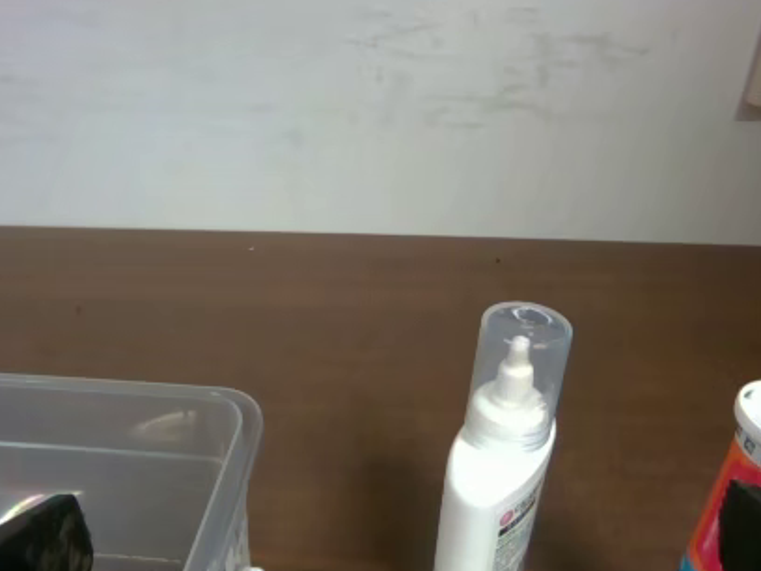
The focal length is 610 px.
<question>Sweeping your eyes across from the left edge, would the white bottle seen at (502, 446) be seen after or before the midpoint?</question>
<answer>After</answer>
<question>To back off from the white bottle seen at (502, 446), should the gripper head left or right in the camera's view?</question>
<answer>Left</answer>
